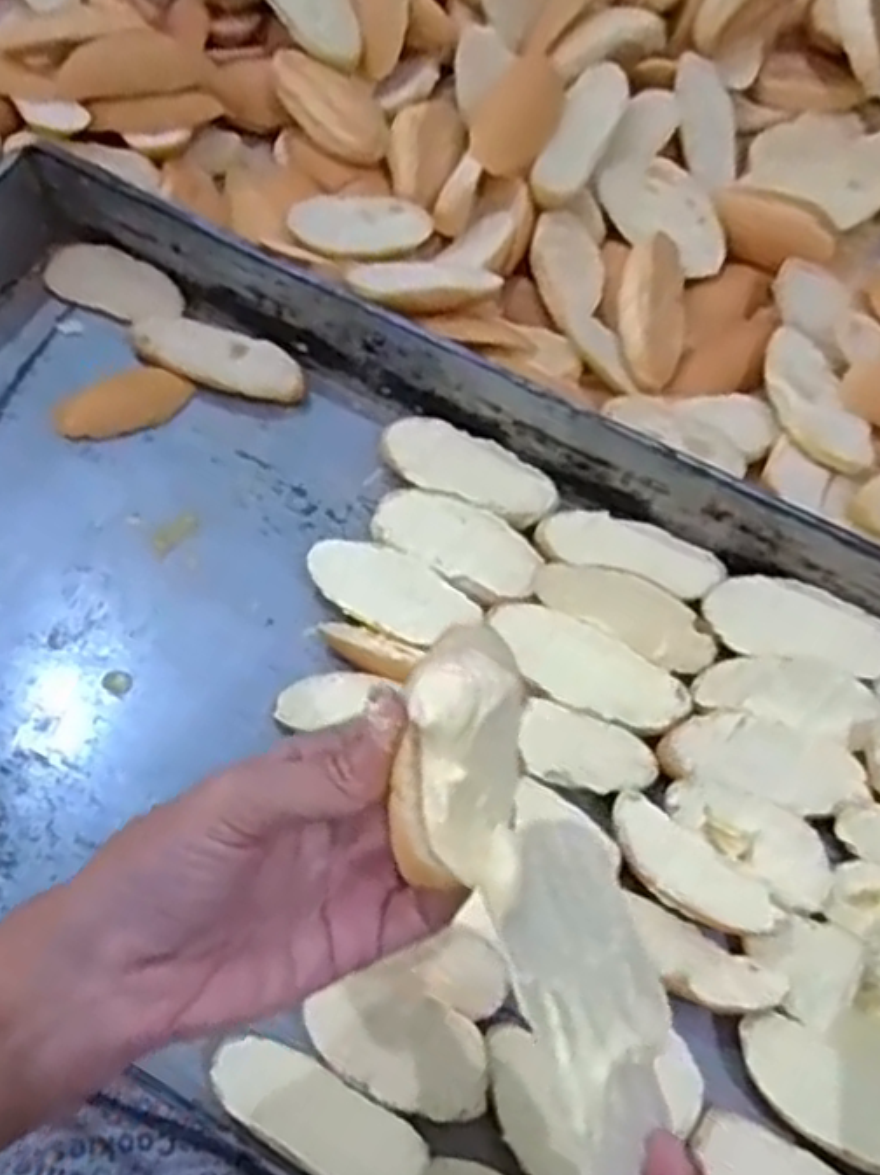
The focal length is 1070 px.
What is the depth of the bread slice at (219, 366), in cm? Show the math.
Edges: (132, 334), (306, 386)
Actual span ≈ 9.9 cm
Apparent span = √((306 − 132)² + (386 − 334)²) = 182 px
Depth = focal length × actual span / apparent span = 1070 × 9.9 / 182 = 58.2 cm
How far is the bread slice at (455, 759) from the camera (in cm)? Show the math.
Edges: (480, 624), (435, 894)
Actual span ≈ 7.1 cm
Apparent span = √((480 − 435)² + (894 − 624)²) = 274 px
Depth = focal length × actual span / apparent span = 1070 × 7.1 / 274 = 27.7 cm
